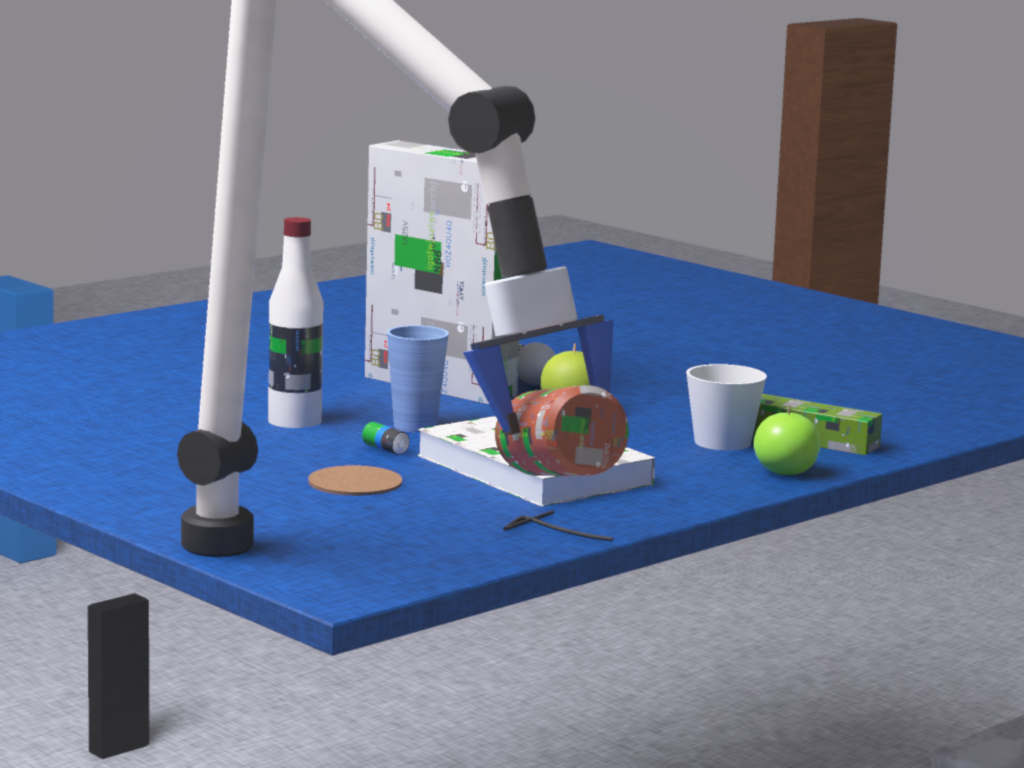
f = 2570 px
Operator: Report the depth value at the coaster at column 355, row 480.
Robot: 8.8 ft.
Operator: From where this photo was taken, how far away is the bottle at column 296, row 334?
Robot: 9.4 ft.
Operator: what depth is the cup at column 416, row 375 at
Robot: 9.4 ft.
